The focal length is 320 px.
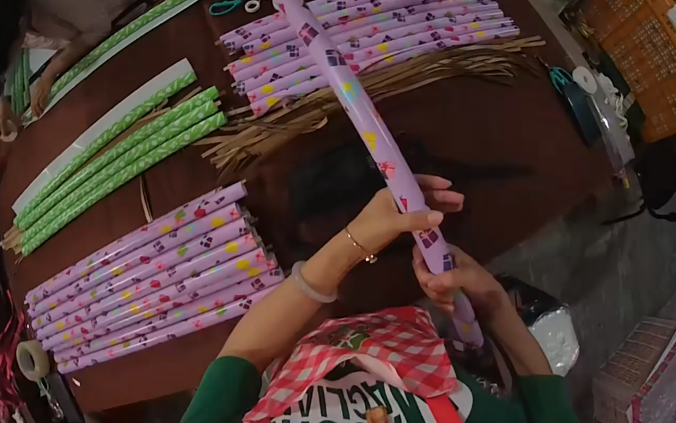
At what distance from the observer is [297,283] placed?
0.374 m

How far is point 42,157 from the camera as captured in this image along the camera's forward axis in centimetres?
60.6

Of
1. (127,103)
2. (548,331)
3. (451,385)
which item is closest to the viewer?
(451,385)

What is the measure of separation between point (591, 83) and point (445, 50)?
0.494 meters

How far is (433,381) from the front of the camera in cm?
25.2

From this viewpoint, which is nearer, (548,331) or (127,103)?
(127,103)

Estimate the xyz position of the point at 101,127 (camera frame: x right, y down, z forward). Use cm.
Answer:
(-56.6, -21.2, 60.5)

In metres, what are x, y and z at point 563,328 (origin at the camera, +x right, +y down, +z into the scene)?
(0.750, 0.365, 0.809)

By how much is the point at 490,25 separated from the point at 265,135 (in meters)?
0.630

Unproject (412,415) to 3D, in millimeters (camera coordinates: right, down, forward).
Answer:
(68, 173, 231)

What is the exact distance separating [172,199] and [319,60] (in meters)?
0.466

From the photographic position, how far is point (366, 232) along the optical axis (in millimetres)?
359

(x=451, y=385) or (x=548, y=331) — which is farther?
(x=548, y=331)

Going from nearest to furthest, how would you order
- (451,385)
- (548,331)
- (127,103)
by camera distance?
(451,385)
(127,103)
(548,331)

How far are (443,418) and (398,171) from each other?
9.71 inches

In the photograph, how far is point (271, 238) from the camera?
1.988 ft

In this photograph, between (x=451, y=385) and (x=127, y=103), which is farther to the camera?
(x=127, y=103)

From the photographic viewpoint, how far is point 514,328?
14.75 inches

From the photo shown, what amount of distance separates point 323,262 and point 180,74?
1.849 ft

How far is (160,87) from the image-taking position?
2.024 ft

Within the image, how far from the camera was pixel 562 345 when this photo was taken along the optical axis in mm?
789

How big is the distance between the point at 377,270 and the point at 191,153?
0.493 m

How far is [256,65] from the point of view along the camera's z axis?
618 millimetres
